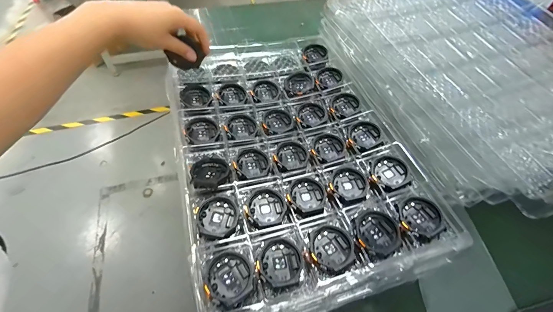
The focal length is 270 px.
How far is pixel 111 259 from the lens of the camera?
1118mm

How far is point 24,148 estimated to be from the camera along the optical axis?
142.7 cm

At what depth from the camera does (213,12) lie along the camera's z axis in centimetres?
84.1

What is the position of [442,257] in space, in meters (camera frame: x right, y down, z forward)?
(0.183, 0.112, 0.297)

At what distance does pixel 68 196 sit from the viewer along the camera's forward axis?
134.5 centimetres

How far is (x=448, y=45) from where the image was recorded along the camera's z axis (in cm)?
43.4

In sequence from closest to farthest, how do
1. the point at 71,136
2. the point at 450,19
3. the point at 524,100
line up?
1. the point at 524,100
2. the point at 450,19
3. the point at 71,136

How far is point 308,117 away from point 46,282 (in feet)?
4.193

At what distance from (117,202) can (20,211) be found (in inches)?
16.88

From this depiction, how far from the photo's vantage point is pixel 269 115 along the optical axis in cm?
43.8

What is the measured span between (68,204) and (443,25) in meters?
1.648

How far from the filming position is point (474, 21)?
46.8cm

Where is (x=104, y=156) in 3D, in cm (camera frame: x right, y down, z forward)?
(-90.7, 0.1, 142.7)

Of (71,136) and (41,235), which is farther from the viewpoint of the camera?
(71,136)

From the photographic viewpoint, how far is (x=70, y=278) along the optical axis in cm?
106.4

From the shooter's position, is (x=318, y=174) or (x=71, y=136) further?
(x=71, y=136)

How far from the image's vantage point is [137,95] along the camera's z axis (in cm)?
185.7

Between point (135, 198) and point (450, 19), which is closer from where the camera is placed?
point (450, 19)

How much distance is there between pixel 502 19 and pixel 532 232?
0.503m

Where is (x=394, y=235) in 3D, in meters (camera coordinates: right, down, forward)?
(0.135, 0.091, 0.309)

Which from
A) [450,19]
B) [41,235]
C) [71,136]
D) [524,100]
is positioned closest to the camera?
[524,100]

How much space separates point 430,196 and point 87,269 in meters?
1.286

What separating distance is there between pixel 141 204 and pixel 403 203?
4.030ft
